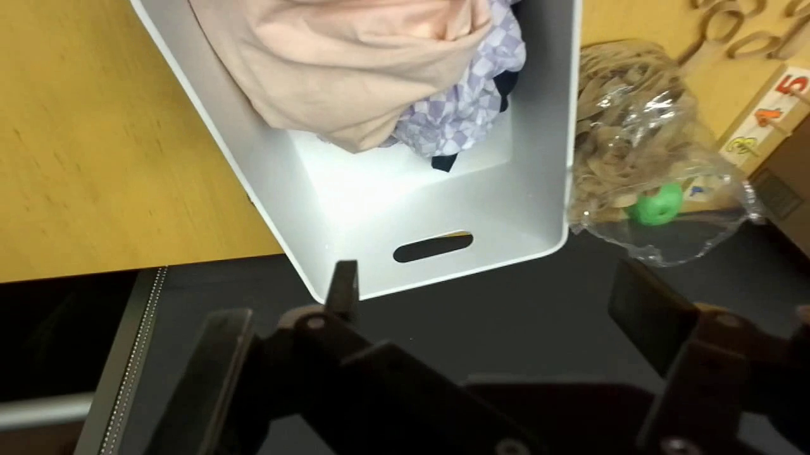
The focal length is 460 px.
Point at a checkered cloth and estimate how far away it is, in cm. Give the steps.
Pixel: (445, 122)
Edge pixels: (421, 155), (519, 27)
Size in pixels = √((519 - 421)² + (155 - 27)²) = 161 px
Actual size ≈ 13.4 cm
Depth = focal length × actual size / size in pixels = 460 × 13.4 / 161 = 38.3 cm
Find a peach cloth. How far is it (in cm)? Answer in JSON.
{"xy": [333, 62], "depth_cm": 33.9}
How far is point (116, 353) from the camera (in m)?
0.63
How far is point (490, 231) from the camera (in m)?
0.56
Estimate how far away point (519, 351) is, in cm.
60.6
